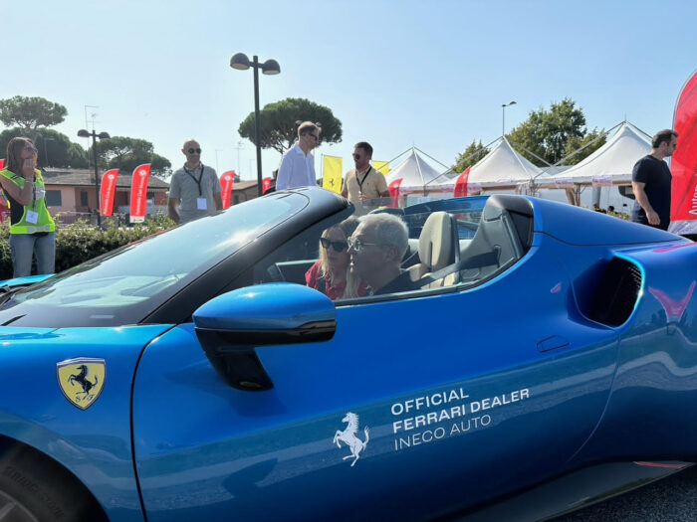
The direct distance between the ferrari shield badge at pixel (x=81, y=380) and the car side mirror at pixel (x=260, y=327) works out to 45 centimeters.
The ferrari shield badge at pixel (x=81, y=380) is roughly 11 centimeters across.
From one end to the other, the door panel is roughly 127 centimeters.
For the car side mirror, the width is 24 centimeters.
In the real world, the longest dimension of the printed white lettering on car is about 37 centimeters.
